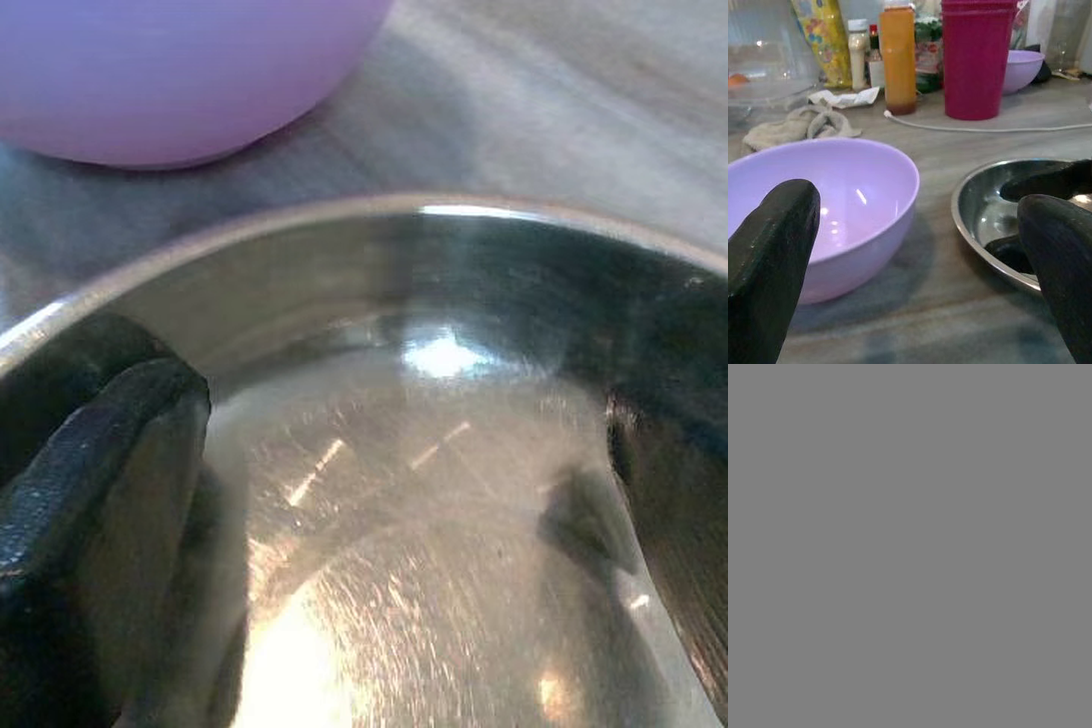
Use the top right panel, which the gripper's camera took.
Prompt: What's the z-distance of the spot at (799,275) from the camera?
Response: 81 millimeters.

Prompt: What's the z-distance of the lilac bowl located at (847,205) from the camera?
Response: 244 millimeters.

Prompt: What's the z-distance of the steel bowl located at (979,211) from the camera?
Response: 242 millimeters.

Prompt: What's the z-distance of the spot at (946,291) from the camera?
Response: 186 millimeters.

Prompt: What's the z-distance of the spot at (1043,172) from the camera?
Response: 239 millimeters.

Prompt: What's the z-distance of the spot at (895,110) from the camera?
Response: 481 millimeters.

